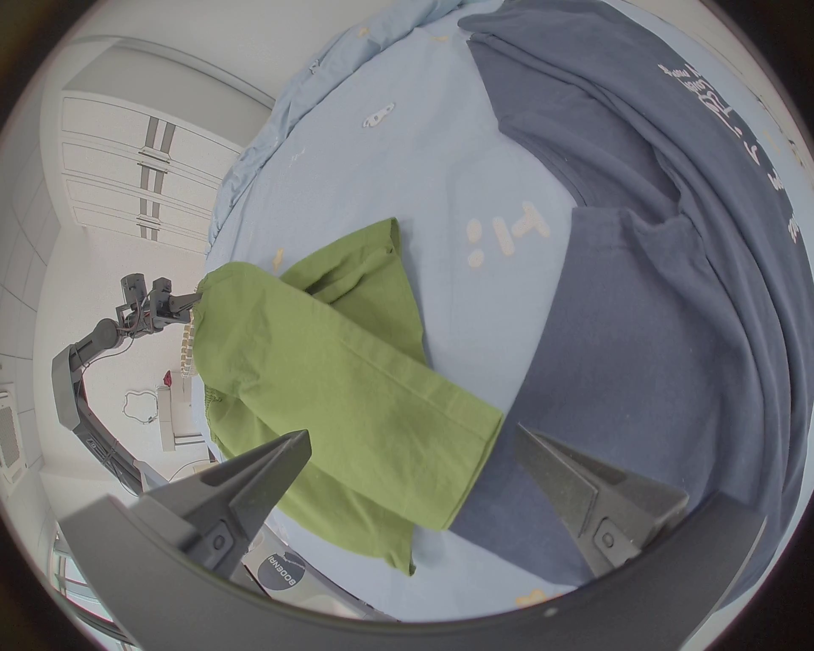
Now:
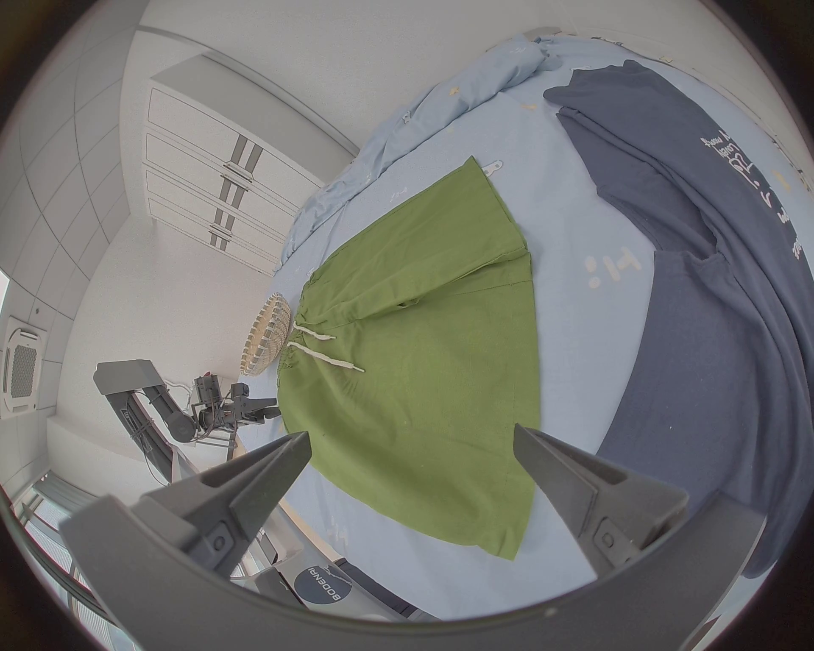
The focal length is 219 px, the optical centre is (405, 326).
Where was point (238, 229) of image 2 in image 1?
[165, 215]
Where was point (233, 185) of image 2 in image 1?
[151, 170]
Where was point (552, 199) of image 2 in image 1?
[439, 143]
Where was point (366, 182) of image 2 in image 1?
[275, 145]
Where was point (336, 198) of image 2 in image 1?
[249, 167]
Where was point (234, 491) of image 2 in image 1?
on the gripper
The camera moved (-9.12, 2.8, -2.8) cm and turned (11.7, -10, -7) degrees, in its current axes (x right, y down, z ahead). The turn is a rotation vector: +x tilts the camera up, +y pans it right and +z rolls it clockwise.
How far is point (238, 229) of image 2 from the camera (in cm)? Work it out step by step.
Match in image 1: (165, 215)
Lens distortion: too large to triangulate
Estimated depth ≈ 158.4 cm
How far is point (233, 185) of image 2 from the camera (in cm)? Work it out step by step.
Match in image 1: (151, 170)
Lens distortion: too large to triangulate
Estimated depth ≈ 115.4 cm
